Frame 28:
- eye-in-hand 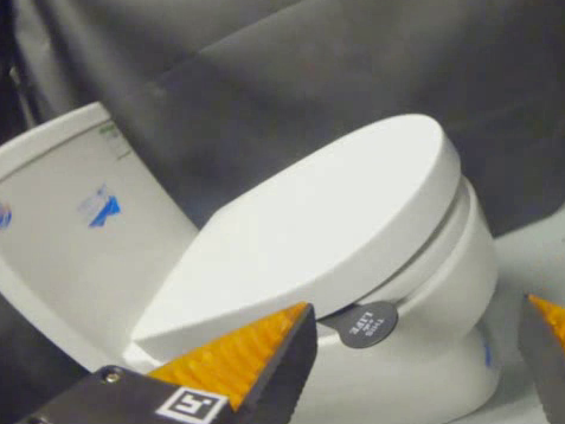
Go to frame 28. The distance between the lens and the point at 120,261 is 0.536 m.
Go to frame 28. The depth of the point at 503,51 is 0.575 m.
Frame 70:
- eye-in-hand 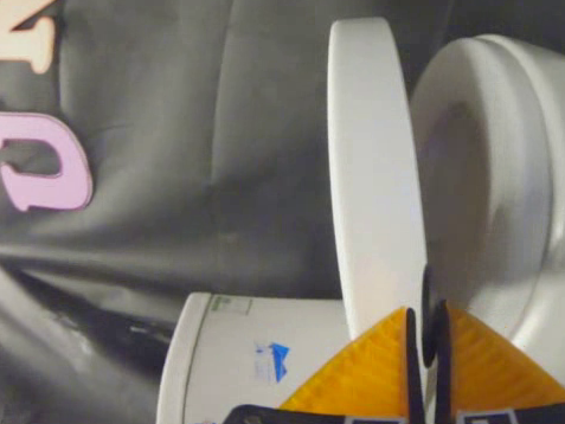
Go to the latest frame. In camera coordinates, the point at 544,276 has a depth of 0.156 m.
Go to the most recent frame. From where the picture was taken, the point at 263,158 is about 0.747 m away.
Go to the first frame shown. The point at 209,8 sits 0.705 m from the camera.
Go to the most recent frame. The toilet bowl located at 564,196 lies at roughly 0.147 m from the camera.
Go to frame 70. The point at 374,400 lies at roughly 0.090 m from the camera.
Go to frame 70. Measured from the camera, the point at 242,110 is 0.693 m away.
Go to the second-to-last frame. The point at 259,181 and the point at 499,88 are 0.568 m apart.
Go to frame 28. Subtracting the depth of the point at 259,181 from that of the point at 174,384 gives -0.803 m.
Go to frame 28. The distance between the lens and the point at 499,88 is 0.621 m.
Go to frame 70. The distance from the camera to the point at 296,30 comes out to 0.585 m.
